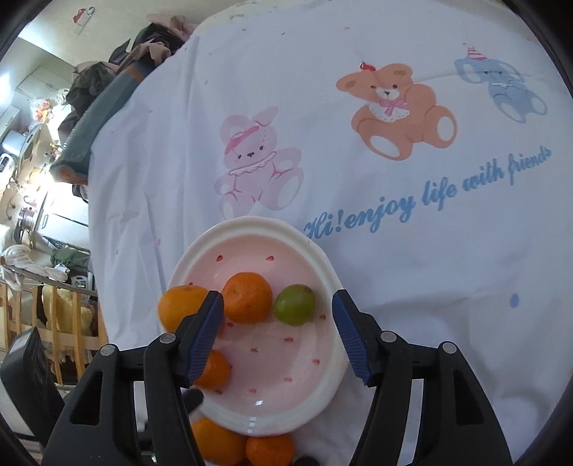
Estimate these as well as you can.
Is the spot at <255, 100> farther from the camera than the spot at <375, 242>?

Yes.

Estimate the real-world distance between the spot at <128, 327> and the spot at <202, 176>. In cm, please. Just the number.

24.0

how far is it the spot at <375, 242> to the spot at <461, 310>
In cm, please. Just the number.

8.4

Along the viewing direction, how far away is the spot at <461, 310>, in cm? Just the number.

10.5

